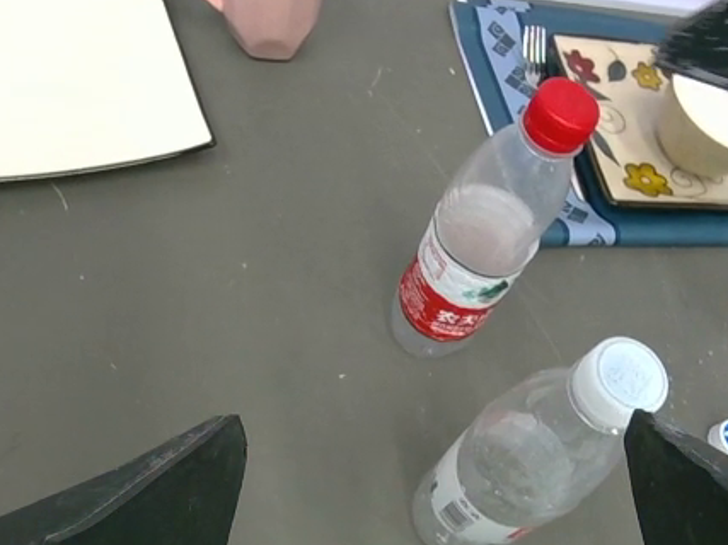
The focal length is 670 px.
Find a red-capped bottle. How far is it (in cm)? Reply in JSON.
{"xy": [508, 193], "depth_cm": 32.7}
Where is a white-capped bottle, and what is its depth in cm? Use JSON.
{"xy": [543, 445], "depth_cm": 27.6}
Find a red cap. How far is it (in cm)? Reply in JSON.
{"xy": [561, 116], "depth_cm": 29.1}
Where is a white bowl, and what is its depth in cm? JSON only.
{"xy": [716, 133], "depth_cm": 62.1}
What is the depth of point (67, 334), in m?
0.416
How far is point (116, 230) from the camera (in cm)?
45.7
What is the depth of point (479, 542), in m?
0.368
